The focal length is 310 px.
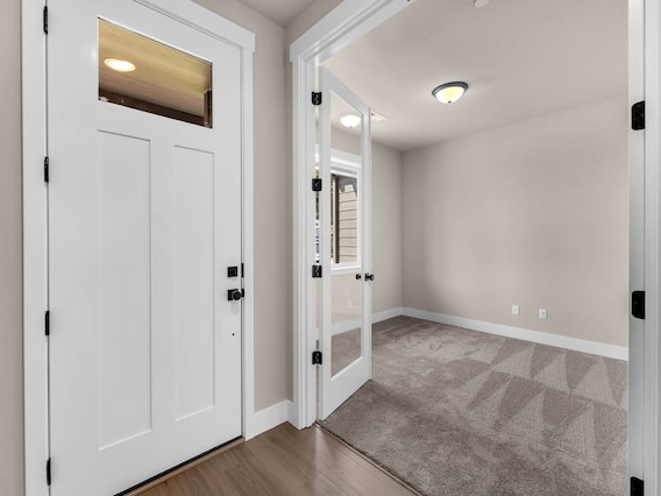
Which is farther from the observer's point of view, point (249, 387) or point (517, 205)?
point (517, 205)

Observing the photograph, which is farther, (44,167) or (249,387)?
(249,387)

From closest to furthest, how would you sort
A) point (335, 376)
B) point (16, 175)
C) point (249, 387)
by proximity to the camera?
point (16, 175) < point (249, 387) < point (335, 376)

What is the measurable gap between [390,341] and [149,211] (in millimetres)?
3234

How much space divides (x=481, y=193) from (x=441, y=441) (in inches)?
138

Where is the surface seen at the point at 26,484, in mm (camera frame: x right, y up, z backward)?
(-1245, -968, -1216)

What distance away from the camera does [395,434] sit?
202 centimetres

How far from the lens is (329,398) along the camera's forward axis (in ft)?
7.38

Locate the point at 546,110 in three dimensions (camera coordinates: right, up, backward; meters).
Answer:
(2.53, 1.62, -3.75)

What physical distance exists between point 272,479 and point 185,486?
1.45 ft

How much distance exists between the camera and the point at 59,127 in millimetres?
1301

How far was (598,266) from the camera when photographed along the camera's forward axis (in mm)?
3596

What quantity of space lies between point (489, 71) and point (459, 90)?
0.91 ft

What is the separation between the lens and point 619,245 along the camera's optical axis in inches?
137

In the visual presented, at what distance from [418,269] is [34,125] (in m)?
4.86

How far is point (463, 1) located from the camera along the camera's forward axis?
2027 mm

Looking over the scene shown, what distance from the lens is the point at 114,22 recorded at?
1.47m

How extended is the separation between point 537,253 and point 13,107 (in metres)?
4.82

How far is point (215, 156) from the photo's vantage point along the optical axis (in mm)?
1805

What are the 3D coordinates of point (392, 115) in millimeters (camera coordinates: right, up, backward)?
(754, 1621, -3839)

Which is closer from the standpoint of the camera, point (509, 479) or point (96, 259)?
point (96, 259)

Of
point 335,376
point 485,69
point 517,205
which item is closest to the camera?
point 335,376

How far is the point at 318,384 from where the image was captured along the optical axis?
2.21m
